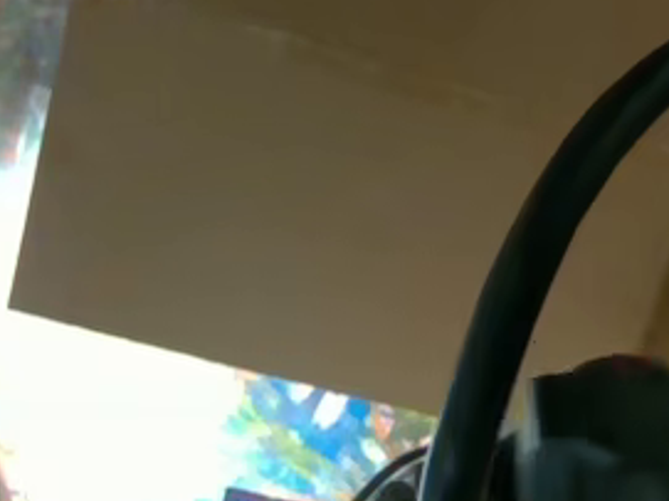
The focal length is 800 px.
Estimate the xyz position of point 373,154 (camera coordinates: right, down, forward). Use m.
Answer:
(0.048, -0.112, 0.930)

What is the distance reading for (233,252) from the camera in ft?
3.170

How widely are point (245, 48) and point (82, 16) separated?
0.173 metres

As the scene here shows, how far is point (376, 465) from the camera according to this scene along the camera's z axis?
259.2 cm

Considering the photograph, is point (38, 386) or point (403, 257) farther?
point (38, 386)

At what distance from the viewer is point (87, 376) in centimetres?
255.2

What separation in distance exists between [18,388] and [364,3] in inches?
80.82

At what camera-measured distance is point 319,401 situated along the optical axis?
100.48 inches

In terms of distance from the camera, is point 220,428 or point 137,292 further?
point 220,428

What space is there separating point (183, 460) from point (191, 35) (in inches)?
76.59

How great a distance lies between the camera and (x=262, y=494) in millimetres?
2621

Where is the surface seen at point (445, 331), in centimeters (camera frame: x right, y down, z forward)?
(14.0, 10.1, 98.8)

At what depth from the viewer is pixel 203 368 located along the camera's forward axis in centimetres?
253.9

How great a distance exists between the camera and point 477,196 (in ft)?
3.085

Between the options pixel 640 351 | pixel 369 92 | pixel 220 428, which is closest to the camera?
pixel 369 92

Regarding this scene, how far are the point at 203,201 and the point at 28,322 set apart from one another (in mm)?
1759

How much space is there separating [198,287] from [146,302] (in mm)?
63

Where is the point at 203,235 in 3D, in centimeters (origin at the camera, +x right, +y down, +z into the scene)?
(-14.7, -1.8, 96.1)

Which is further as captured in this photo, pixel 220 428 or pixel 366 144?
pixel 220 428

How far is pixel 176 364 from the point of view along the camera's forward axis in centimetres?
253.7

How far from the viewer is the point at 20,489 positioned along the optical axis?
2.629 meters

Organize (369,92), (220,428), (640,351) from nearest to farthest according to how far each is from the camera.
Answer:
(369,92)
(640,351)
(220,428)
